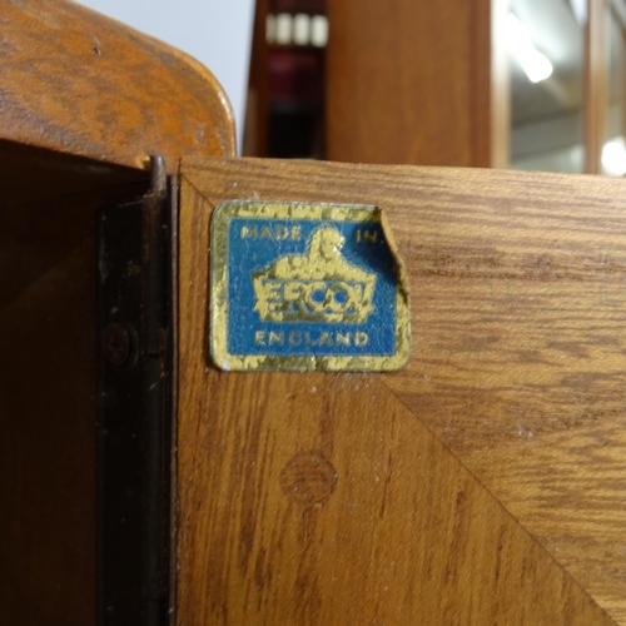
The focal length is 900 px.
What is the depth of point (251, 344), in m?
0.14
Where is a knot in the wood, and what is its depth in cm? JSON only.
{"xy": [308, 478], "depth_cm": 14.1}
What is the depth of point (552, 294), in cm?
14.7
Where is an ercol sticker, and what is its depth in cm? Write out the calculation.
Pixel: (306, 288)
Opposite edges: (210, 261), (406, 318)
Size in pixels = √((406 − 210)² + (318 − 261)²) = 204 px
Physical size ≈ 3.2 cm
Distance = focal length × physical size ÷ size in pixels = 900 × 3.2 ÷ 204 = 14.1 cm
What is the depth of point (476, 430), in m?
0.14
